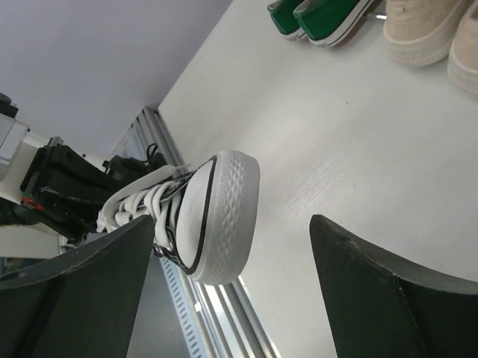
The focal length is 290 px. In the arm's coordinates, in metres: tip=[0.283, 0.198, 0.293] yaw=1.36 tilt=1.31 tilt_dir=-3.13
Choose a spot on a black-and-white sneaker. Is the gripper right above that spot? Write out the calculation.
Black-and-white sneaker: at (203, 210)
Spot straight below the gripper: (381, 261)
Offset right in the picture ≈ -0.027 m
Offset up in the picture ≈ 0.012 m
Picture right, in the arm's axes = (cos(yaw), sin(yaw)) = (cos(1.36), sin(1.36)) = (0.209, 0.978)
Picture up, in the arm's axes = (-sin(yaw), cos(yaw)) = (-0.978, 0.209)
Move = offset right × picture right + offset up × picture up = -0.027 × (0.209, 0.978) + 0.012 × (-0.978, 0.209) = (-0.017, -0.024) m
New position = tip + move = (0.283, 0.198) + (-0.017, -0.024) = (0.266, 0.174) m
Distance to move = √((-0.017)² + (-0.024)²) = 0.029 m
Lined up (within 0.02 m)? 0.029 ≥ 0.02, so no
